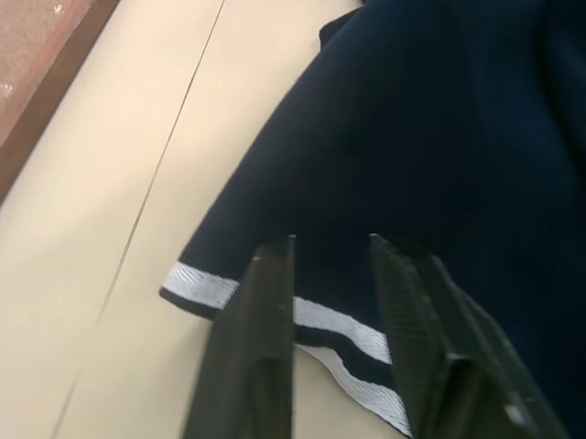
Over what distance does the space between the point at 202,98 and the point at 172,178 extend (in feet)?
0.187

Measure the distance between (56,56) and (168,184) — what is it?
14.5cm

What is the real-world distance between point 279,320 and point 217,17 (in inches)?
9.70

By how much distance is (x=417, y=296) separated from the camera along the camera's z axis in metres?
0.068

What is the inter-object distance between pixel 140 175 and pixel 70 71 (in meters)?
0.103

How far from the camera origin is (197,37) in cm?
24.1

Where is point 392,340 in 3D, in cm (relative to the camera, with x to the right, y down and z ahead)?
(2.3, 2.8, 8.3)

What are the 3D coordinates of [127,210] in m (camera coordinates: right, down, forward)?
(-0.086, -0.005, 0.187)

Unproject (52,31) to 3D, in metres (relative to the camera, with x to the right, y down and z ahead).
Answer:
(-0.172, -0.136, 0.254)

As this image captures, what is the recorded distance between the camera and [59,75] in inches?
9.18

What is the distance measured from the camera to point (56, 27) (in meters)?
0.256

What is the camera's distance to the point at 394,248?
0.084 metres

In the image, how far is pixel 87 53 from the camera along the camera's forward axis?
241 mm

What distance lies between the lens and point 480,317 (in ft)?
0.213

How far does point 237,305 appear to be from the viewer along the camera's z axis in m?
0.068

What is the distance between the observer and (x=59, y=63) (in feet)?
0.782
